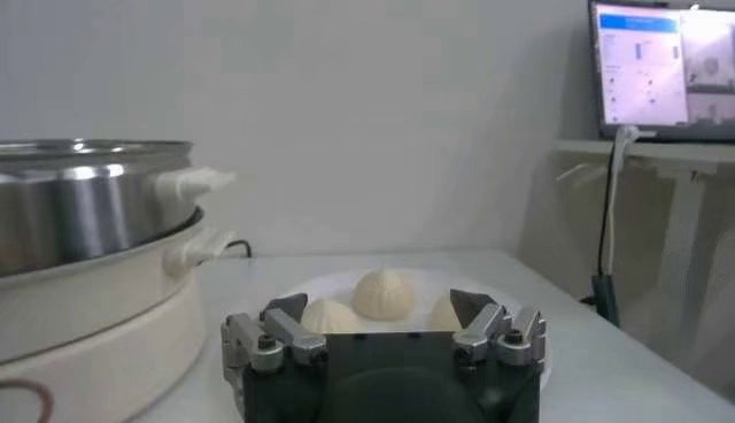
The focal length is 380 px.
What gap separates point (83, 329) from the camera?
0.26 metres

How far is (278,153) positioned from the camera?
656mm

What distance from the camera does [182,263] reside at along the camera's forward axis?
32.2 centimetres

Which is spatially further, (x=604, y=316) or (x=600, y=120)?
(x=600, y=120)

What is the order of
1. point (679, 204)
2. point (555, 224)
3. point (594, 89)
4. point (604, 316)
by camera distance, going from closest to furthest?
1. point (604, 316)
2. point (679, 204)
3. point (594, 89)
4. point (555, 224)

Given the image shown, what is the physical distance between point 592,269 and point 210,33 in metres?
0.83

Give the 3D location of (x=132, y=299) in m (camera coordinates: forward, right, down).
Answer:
(0.290, -0.183, 0.063)

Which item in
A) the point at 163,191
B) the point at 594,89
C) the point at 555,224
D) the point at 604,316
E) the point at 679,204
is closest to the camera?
the point at 163,191

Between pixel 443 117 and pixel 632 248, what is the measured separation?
46.9 cm

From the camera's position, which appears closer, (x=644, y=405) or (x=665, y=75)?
(x=644, y=405)

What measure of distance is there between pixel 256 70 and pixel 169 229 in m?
0.39

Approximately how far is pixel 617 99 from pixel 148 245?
71.9 cm

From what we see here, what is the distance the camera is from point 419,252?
2.406 feet

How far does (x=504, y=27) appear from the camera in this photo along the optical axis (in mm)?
654

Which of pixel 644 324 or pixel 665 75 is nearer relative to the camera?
pixel 665 75

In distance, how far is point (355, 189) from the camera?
686 mm

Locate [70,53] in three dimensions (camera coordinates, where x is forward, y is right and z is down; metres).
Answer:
(0.576, -0.461, -0.253)

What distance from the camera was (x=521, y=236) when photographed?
0.75 metres

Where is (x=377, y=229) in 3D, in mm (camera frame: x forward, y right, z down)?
(710, 13, 21)

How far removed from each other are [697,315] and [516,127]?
0.41 meters

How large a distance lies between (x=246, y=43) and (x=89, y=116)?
0.915ft

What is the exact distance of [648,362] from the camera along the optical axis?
386 millimetres

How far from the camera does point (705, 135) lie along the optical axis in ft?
2.16
